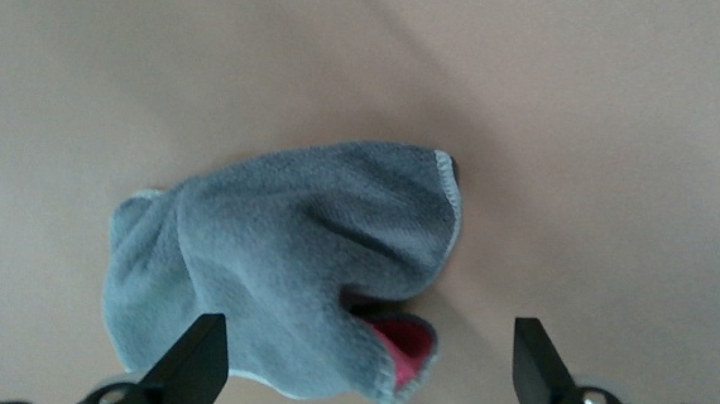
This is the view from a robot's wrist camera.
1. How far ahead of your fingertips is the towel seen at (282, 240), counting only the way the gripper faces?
Close to 0.6 centimeters.
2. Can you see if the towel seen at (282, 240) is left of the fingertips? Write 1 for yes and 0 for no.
1
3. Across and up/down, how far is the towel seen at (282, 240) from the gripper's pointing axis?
Shift 3.2 centimeters to the left and 2.8 centimeters up.
